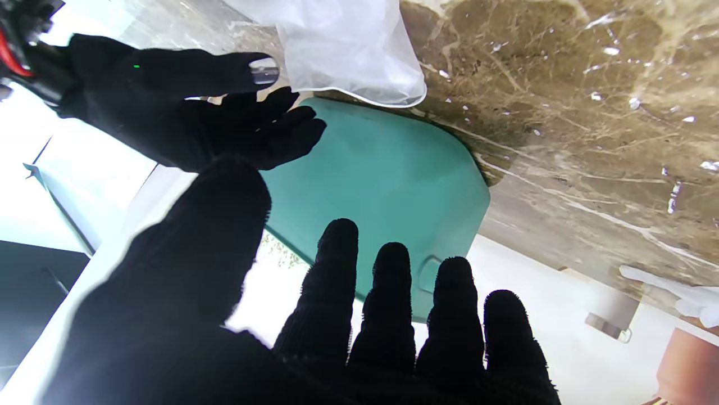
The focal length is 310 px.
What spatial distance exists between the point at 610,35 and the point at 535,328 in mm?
525

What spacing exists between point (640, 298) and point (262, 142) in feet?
1.697

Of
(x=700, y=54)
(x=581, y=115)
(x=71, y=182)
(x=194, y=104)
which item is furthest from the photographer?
(x=71, y=182)

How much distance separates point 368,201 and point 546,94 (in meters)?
0.138

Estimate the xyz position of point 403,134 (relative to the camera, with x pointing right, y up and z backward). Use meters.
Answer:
(0.033, 0.061, -0.258)

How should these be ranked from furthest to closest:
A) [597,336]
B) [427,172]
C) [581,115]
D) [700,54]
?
1. [597,336]
2. [427,172]
3. [581,115]
4. [700,54]

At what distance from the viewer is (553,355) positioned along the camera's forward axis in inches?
19.54

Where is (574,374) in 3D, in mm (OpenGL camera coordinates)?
(329, -262, -476)

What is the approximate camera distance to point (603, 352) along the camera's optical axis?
0.474 meters

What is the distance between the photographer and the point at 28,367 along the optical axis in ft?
2.826

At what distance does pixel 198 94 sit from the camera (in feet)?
0.593

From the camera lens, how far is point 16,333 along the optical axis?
2052 millimetres

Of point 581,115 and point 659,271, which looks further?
point 659,271

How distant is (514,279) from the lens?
1.831ft

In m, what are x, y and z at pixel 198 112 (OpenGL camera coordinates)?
(-0.115, 0.066, -0.211)

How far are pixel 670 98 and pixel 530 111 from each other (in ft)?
0.207

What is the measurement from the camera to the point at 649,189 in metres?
0.186

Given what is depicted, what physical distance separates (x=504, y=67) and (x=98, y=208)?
2.089 m

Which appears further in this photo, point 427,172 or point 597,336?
point 597,336

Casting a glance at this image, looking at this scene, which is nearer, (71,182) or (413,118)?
(413,118)

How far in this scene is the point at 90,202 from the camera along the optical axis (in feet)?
5.441

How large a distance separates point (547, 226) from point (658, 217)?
13.7cm

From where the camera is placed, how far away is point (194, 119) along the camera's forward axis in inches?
8.12
